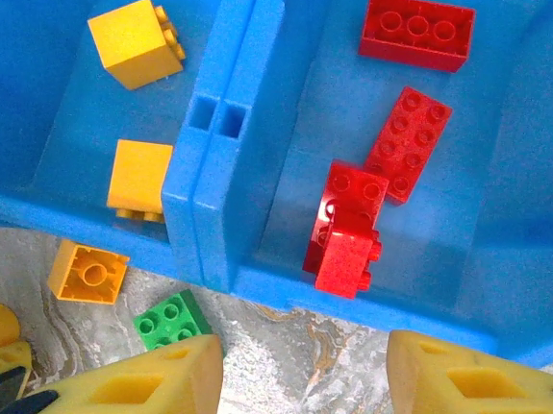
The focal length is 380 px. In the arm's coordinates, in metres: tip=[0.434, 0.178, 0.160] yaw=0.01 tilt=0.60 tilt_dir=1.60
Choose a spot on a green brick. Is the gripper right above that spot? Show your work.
Green brick: pixel (177, 319)
Where the gripper would land: (307, 311)
Error right in the image ≈ -0.075 m
Error up in the image ≈ -0.007 m
Image right, in the arm's axes = (cos(yaw), sin(yaw)) = (cos(0.01), sin(0.01)) = (1.000, 0.010)
Image up, in the arm's axes = (-sin(yaw), cos(yaw)) = (-0.010, 1.000)
Move = error right × image right + error up × image up = -0.075 × (1.000, 0.010) + (-0.007) × (-0.010, 1.000) = (-0.075, -0.008) m
New position = tip + move = (0.434, 0.178) + (-0.075, -0.008) = (0.359, 0.170) m
Length of the move = √((-0.075)² + (-0.008)²) = 0.075 m
Lined up (within 0.02 m)? 0.075 ≥ 0.02, so no
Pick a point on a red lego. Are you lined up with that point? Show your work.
Red lego: pixel (352, 244)
Where the gripper would land: (307, 311)
Error right in the image ≈ 0.020 m
Error up in the image ≈ 0.031 m
Image right, in the arm's axes = (cos(yaw), sin(yaw)) = (cos(0.01), sin(0.01)) = (1.000, 0.010)
Image up, in the arm's axes = (-sin(yaw), cos(yaw)) = (-0.010, 1.000)
Move = error right × image right + error up × image up = 0.020 × (1.000, 0.010) + 0.031 × (-0.010, 1.000) = (0.020, 0.031) m
New position = tip + move = (0.434, 0.178) + (0.020, 0.031) = (0.454, 0.209) m
Length of the move = √(0.020² + 0.031²) = 0.037 m
Lined up (within 0.02 m)? 0.037 ≥ 0.02, so no
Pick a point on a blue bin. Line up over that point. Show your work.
Blue bin: pixel (490, 266)
Where the gripper would land: (307, 311)
Error right in the image ≈ 0.101 m
Error up in the image ≈ 0.020 m
Image right, in the arm's axes = (cos(yaw), sin(yaw)) = (cos(0.01), sin(0.01)) = (1.000, 0.010)
Image up, in the arm's axes = (-sin(yaw), cos(yaw)) = (-0.010, 1.000)
Move = error right × image right + error up × image up = 0.101 × (1.000, 0.010) + 0.020 × (-0.010, 1.000) = (0.101, 0.021) m
New position = tip + move = (0.434, 0.178) + (0.101, 0.021) = (0.535, 0.199) m
Length of the move = √(0.101² + 0.021²) = 0.103 m
Lined up to begin with (within 0.02 m)? 0.103 ≥ 0.02, so no
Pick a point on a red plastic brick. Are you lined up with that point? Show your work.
Red plastic brick: pixel (410, 31)
Where the gripper would land: (307, 311)
Error right in the image ≈ 0.066 m
Error up in the image ≈ 0.162 m
Image right, in the arm's axes = (cos(yaw), sin(yaw)) = (cos(0.01), sin(0.01)) = (1.000, 0.010)
Image up, in the arm's axes = (-sin(yaw), cos(yaw)) = (-0.010, 1.000)
Move = error right × image right + error up × image up = 0.066 × (1.000, 0.010) + 0.162 × (-0.010, 1.000) = (0.064, 0.163) m
New position = tip + move = (0.434, 0.178) + (0.064, 0.163) = (0.498, 0.341) m
Length of the move = √(0.064² + 0.163²) = 0.175 m
Lined up (within 0.02 m)? 0.175 ≥ 0.02, so no
